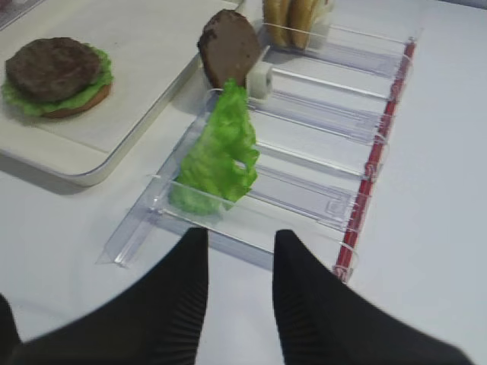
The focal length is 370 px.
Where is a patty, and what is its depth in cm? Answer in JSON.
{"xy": [49, 70], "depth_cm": 38.6}
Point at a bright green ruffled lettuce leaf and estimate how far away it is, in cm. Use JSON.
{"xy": [218, 165], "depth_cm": 29.6}
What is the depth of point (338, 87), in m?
0.427
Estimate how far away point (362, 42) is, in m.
0.476
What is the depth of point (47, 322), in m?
0.275
